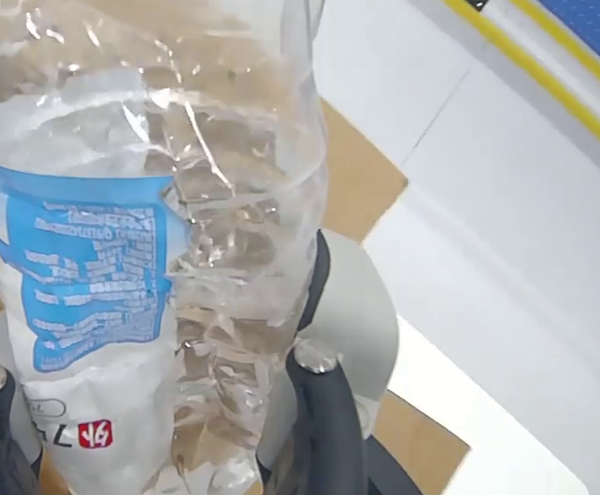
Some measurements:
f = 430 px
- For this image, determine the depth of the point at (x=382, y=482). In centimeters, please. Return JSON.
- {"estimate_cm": 8.2}
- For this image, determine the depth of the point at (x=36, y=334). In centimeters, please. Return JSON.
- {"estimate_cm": 7.2}
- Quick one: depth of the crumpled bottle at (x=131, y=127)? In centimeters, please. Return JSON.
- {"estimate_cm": 6.6}
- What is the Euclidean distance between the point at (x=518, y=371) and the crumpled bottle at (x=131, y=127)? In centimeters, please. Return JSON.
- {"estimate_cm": 149.4}
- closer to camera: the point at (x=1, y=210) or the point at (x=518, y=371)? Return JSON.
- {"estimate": "point at (x=1, y=210)"}
